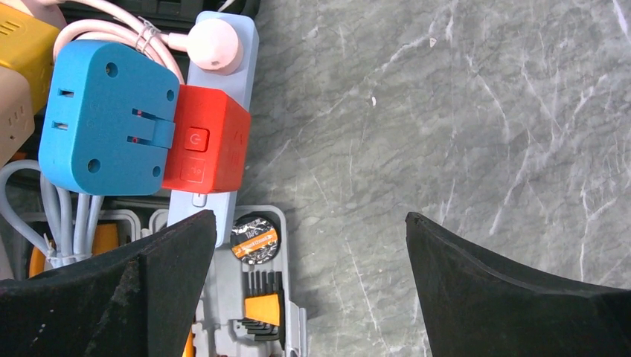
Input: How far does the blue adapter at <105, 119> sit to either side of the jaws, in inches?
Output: Left: 3.3 inches.
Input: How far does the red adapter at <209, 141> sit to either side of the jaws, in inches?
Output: Left: 2.2 inches.
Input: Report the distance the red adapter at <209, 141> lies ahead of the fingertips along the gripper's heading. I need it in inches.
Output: Around 1.9 inches.
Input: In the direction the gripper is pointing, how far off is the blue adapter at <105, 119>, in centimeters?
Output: Around 2.1 centimeters.
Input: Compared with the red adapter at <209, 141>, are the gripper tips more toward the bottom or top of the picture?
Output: Bottom.
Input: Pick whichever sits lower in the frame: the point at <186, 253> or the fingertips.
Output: The point at <186, 253>.
